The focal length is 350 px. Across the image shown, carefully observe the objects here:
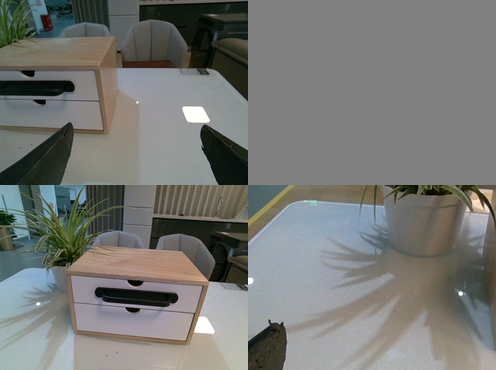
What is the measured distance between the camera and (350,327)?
0.513 m

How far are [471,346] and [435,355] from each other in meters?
0.053

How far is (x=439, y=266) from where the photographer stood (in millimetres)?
647

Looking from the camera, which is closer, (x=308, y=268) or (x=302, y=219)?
(x=308, y=268)

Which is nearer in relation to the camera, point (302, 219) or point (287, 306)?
point (287, 306)

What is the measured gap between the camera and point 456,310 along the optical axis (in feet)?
1.766

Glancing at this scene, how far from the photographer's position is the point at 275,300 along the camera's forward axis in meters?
0.568

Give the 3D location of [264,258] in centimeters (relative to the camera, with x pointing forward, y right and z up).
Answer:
(68.0, -20.3, 3.7)

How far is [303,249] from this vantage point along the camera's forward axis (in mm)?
702

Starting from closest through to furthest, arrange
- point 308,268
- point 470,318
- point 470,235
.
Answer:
point 470,318 < point 308,268 < point 470,235

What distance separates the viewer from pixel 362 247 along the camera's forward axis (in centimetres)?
70.6

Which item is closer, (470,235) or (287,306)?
(287,306)

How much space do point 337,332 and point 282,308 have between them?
0.103 m

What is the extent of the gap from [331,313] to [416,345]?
142 mm

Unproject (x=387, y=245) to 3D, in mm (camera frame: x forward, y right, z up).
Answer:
(715, 32, 67)

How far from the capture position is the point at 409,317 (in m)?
0.528

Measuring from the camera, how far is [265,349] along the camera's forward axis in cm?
8.9

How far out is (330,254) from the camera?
0.688 metres

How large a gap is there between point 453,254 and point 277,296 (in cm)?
33.8

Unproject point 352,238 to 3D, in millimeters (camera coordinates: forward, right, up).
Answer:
(741, -41, 84)

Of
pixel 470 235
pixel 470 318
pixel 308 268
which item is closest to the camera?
pixel 470 318

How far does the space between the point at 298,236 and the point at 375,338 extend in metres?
0.347

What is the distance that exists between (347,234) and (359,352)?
1.120 ft
